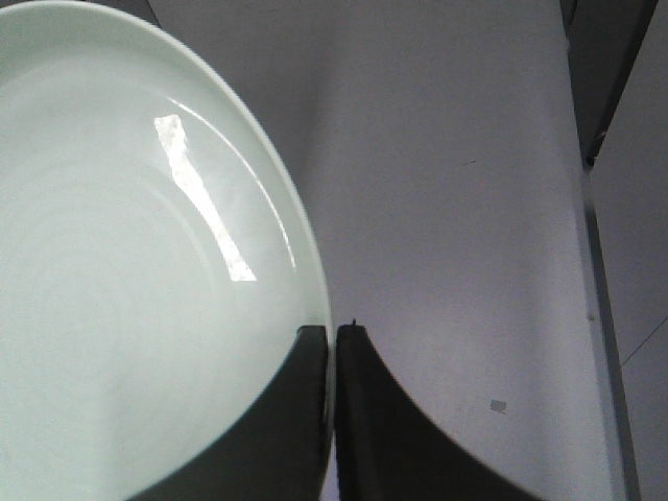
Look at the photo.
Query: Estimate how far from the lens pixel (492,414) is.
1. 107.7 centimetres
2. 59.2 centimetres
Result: 1
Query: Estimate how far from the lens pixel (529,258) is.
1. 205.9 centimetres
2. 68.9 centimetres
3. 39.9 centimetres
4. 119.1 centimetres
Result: 4
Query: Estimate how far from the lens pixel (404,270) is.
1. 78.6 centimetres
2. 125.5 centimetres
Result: 2
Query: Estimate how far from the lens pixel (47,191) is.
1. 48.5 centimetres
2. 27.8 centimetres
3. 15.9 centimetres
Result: 3
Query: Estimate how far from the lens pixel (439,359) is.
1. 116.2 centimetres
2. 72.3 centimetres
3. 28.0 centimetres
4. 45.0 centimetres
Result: 1
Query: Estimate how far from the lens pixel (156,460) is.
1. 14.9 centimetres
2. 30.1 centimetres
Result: 1
